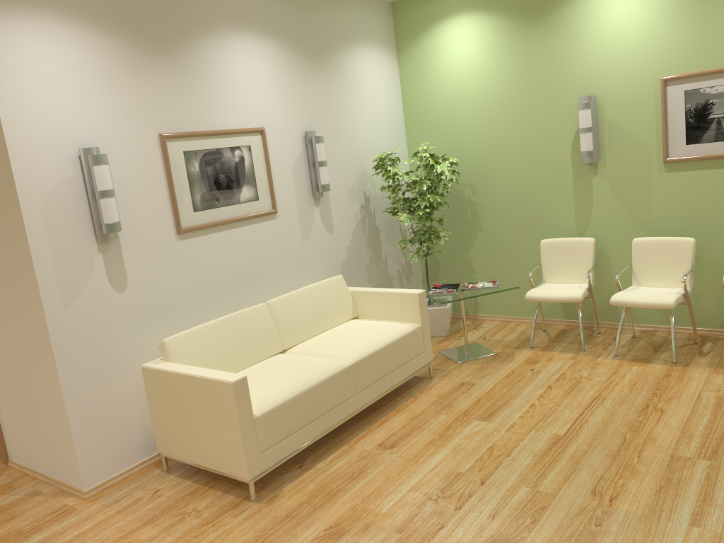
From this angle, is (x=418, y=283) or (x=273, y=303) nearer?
(x=273, y=303)

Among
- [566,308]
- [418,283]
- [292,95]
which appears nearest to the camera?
[292,95]

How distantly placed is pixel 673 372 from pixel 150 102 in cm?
421

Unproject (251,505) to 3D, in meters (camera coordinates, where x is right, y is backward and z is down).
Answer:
(-0.63, -3.57, 1.33)

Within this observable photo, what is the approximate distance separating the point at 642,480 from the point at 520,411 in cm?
110

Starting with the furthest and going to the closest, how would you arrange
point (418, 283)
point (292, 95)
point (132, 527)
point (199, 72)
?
point (418, 283) > point (292, 95) > point (199, 72) > point (132, 527)

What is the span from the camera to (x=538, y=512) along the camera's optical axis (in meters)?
3.16

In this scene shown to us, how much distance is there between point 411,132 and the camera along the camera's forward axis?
6.65 meters

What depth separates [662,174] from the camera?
17.4ft

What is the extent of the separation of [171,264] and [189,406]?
109 cm

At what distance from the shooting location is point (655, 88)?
17.0ft

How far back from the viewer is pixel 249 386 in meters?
3.99

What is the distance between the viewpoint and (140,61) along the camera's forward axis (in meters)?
4.15

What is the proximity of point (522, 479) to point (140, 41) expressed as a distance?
143 inches

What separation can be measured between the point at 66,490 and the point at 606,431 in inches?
135

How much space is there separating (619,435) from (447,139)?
357 cm

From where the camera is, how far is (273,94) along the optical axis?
513 centimetres

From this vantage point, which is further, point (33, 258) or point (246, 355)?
point (246, 355)

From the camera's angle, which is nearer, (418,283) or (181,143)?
(181,143)

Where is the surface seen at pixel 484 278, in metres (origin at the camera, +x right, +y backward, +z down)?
(1.13, -5.77, 0.06)

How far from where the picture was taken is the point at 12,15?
351 cm

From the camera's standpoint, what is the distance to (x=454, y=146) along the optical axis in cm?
639

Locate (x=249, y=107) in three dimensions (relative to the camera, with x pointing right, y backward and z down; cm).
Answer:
(-89, -492, -129)
